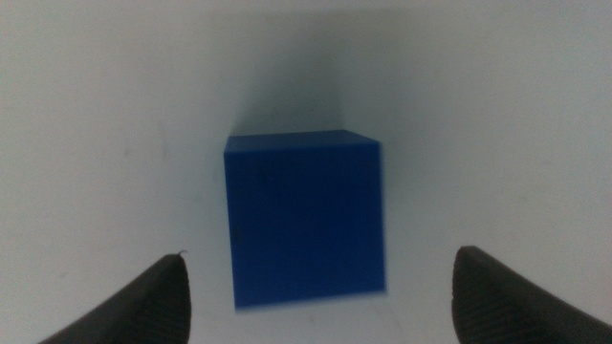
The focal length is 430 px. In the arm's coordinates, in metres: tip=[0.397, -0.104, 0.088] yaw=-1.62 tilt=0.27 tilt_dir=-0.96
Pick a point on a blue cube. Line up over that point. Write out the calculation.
Blue cube: pixel (306, 220)
Spot straight below the gripper: (304, 256)
Gap right in the picture ≈ 0.000 m
Gap up in the picture ≈ 0.012 m
Picture right, in the arm's axes = (cos(yaw), sin(yaw)) = (cos(-1.62), sin(-1.62)) = (-0.049, -0.999)
Picture up, in the arm's axes = (-sin(yaw), cos(yaw)) = (0.999, -0.049)
Move = gap right × picture right + gap up × picture up = 0.000 × (-0.049, -0.999) + 0.012 × (0.999, -0.049) = (0.012, -0.001) m
New position = tip + move = (0.397, -0.104) + (0.012, -0.001) = (0.409, -0.105) m
Distance to move = √(0.012² + (-0.001)²) = 0.012 m
Lined up to begin with (within 0.02 m)? 0.012 < 0.02, so yes
